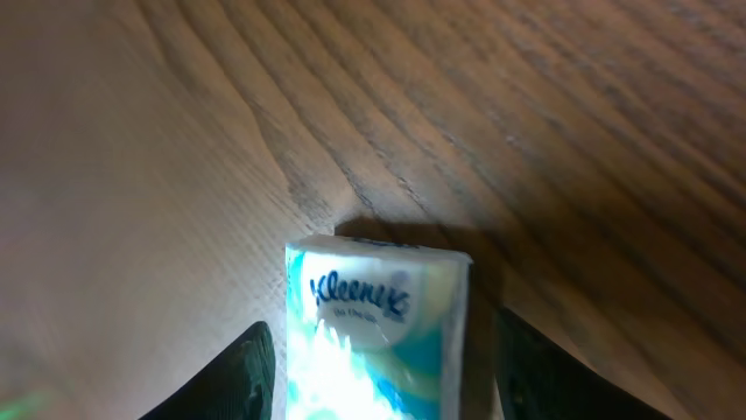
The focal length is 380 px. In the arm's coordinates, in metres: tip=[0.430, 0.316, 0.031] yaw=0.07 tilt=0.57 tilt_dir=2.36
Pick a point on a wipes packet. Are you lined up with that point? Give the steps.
Wipes packet: pixel (377, 292)
Spot straight below the gripper: (375, 341)
Offset right in the image: about 0.000 m
Offset up in the image: about 0.013 m
Image right, in the arm's axes = (cos(yaw), sin(yaw)) = (cos(0.07), sin(0.07)) = (0.998, 0.070)
Image up, in the arm's axes = (-sin(yaw), cos(yaw)) = (-0.070, 0.998)
Move = offset right * image right + offset up * image up = 0.000 * (0.998, 0.070) + 0.013 * (-0.070, 0.998) = (-0.001, 0.013) m
New position = tip + move = (0.430, 0.316) + (-0.001, 0.013) = (0.429, 0.329) m
Length of the move = sqrt((-0.001)^2 + 0.013^2) = 0.013 m
Lined up (within 0.02 m)? 0.013 < 0.02, so yes
